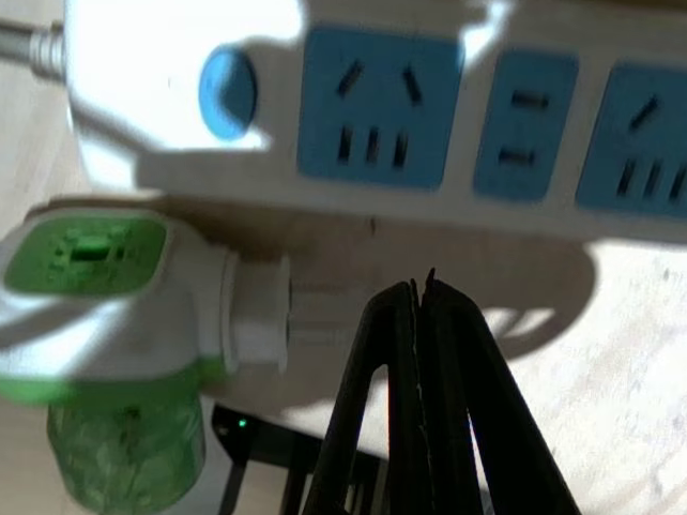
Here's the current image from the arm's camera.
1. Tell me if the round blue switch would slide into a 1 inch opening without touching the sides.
Yes.
